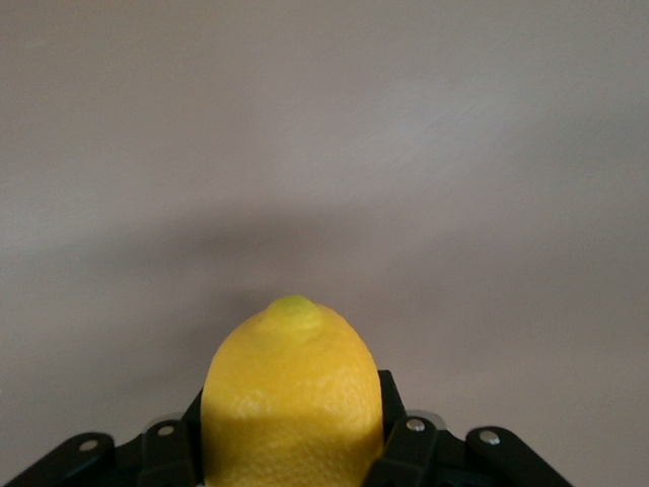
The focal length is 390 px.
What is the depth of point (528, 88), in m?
0.223
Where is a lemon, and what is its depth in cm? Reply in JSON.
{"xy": [291, 416], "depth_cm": 11.1}
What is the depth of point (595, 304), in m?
0.240
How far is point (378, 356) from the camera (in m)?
0.245
